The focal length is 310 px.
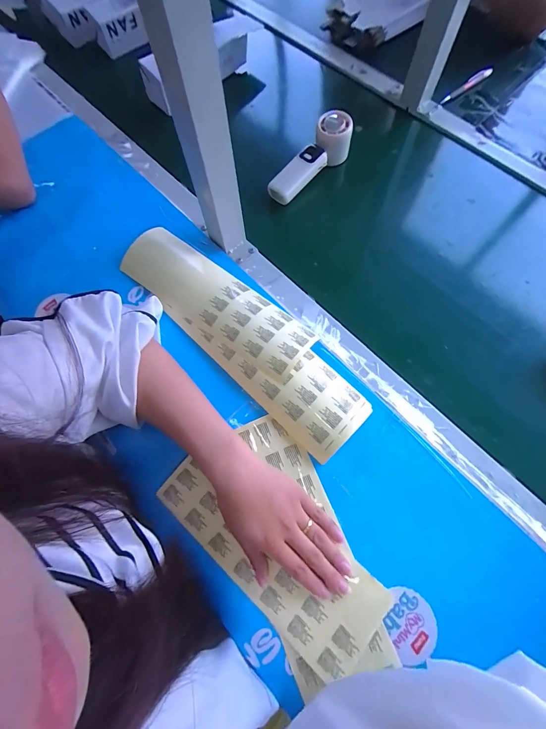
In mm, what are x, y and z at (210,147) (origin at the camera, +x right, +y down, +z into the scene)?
(-94, -327, 469)

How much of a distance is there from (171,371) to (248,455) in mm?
126

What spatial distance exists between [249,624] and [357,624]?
10.8 cm

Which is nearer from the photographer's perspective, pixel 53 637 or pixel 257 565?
pixel 53 637

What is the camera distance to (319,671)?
0.294m

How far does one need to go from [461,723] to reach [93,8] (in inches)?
41.88

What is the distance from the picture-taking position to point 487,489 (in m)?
0.355

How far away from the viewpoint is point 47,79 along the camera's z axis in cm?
61.9

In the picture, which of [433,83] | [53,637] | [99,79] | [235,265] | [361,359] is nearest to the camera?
[53,637]

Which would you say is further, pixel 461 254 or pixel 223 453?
pixel 461 254

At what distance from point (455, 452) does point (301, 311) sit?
0.261 m

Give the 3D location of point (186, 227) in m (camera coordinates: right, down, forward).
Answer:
(-0.135, -0.212, 0.482)

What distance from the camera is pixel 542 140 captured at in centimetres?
54.0

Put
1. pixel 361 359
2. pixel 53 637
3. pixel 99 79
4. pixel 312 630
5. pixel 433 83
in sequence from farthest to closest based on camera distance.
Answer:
pixel 99 79 > pixel 433 83 > pixel 361 359 > pixel 312 630 > pixel 53 637

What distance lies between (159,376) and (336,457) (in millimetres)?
220

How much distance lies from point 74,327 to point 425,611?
1.465 ft

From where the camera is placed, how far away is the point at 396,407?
1.261ft

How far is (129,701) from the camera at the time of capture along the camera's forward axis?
0.152m

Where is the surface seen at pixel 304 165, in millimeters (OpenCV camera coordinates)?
(51, -314, 493)

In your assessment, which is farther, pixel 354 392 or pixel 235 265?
pixel 235 265

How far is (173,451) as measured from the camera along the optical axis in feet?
1.314

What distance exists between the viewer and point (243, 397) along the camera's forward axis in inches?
15.20

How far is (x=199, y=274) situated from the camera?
43.7cm
